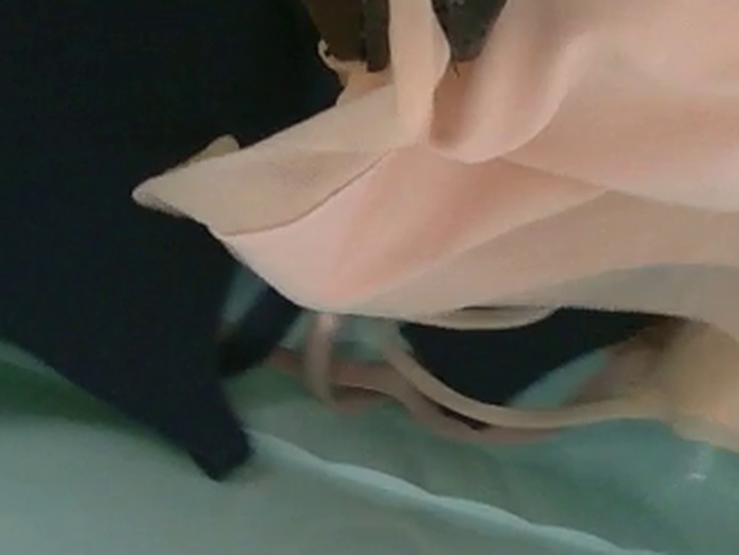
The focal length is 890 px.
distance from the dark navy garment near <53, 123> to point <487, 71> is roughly 8 cm
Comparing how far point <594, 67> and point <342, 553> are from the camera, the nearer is point <594, 67>.
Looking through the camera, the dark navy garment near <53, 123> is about 16 cm away.
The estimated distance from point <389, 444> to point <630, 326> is 7 cm.
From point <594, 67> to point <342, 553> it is 10 cm.
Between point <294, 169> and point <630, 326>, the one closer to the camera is point <294, 169>.
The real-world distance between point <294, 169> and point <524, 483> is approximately 15 cm.
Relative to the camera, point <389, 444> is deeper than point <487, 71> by 11 cm.
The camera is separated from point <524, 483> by 25 cm.
